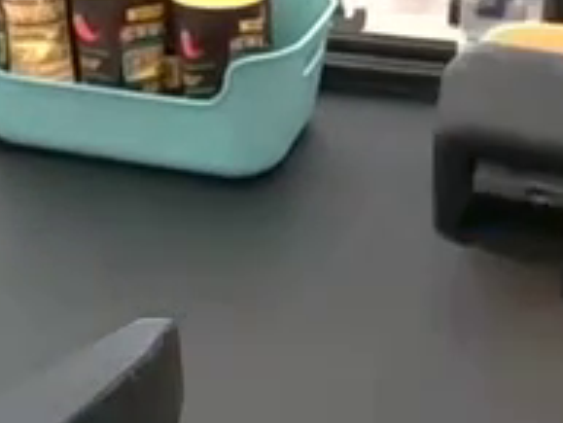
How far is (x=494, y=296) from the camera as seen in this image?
449 millimetres

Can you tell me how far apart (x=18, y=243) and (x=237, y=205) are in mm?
114

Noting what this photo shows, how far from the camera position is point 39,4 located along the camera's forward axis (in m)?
0.537

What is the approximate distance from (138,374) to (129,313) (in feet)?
1.147

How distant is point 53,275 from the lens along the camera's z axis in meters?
0.462

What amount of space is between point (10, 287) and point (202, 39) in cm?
16.5

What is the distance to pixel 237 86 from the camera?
0.503 meters

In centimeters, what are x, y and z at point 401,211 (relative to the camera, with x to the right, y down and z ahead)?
(6.7, 0.0, 51.9)

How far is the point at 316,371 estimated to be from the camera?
40.2 cm

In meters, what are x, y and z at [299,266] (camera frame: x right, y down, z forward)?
(0.010, 0.028, 0.472)

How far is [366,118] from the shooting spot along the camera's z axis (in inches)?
24.51

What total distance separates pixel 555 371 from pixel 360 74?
0.316m

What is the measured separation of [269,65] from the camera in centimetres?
50.7

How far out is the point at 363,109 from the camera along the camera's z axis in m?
0.636

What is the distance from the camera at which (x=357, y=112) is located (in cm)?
63.2

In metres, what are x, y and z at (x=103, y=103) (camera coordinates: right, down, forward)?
(-0.096, -0.059, 0.531)
